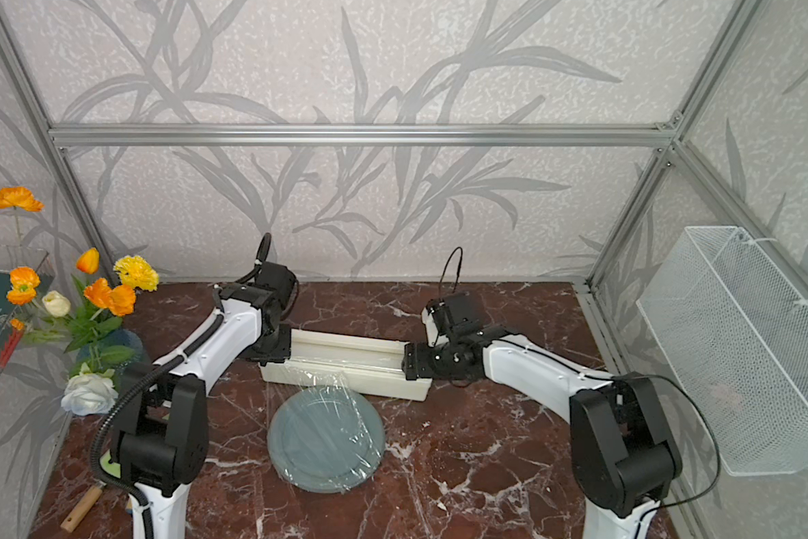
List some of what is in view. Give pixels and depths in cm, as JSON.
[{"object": "green garden fork wooden handle", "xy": [88, 499], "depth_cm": 86.8}, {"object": "white wire mesh basket", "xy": [773, 380], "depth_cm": 63.2}, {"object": "flower bouquet in glass vase", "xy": [94, 328], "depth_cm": 85.4}, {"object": "red pen", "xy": [11, 344], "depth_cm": 70.8}]
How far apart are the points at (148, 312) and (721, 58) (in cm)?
120.5
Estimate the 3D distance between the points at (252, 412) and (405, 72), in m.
0.697
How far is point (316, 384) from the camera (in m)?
0.980
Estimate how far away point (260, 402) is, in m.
1.020
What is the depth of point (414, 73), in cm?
90.2
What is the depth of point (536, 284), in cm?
124.5
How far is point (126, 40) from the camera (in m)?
0.848
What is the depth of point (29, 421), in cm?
93.3
